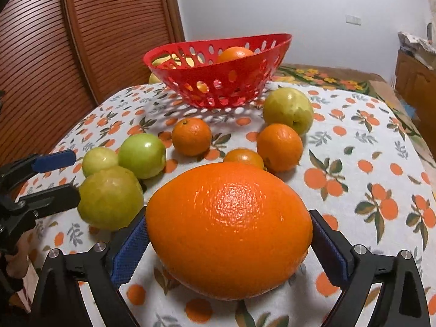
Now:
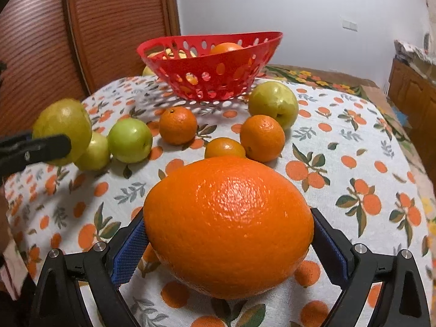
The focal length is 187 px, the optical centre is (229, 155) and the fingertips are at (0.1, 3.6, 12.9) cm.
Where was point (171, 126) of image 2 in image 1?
[185, 138]
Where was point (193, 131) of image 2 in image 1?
[208, 142]
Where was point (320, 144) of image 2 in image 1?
[336, 149]
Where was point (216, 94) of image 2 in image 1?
[227, 101]
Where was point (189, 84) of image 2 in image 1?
[199, 92]
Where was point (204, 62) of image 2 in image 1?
[215, 70]
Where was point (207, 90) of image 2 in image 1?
[218, 98]
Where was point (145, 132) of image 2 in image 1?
[158, 145]
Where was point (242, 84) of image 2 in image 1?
[254, 89]
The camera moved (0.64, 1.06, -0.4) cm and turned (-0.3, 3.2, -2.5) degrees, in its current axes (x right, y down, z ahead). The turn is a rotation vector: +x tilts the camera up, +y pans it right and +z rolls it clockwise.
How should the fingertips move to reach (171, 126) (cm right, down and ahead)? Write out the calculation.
In image 1: (185, 138)
Lens distortion: small
With the camera's turn undone = (185, 138) rotated by (0.3, -3.2, 2.5) degrees = (175, 135)
Parallax in y = 135 - 126 = 9 px, too small to triangulate
Estimated depth ≈ 19.6 cm
Right of the camera ≈ -6.4 cm
Down from the camera ≈ -3.2 cm
From the fingertips = (right, down, depth) - fingertips = (-6.4, -3.2, 19.6) - (0.1, 3.6, 12.9) = (-6.5, -6.8, 6.7) cm
Between the fingers? no
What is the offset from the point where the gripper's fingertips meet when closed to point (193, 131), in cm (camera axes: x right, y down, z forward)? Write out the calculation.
In image 1: (208, 142)
Lens distortion: small
With the camera's turn undone = (208, 142) rotated by (0.3, -3.2, 2.5) degrees = (198, 140)
Parallax in y = 140 - 131 = 9 px, too small to triangulate
Estimated depth ≈ 21.1 cm
Right of the camera = (x - centre x) · depth / focal length = (193 - 229) · 21.1 / 187 = -4.1 cm
Down from the camera = (y - centre y) · depth / focal length = (131 - 155) · 21.1 / 187 = -2.7 cm
From the fingertips = (right, down, depth) - fingertips = (-4.1, -2.7, 21.1) - (0.1, 3.6, 12.9) = (-4.2, -6.3, 8.2) cm
Between the fingers? no
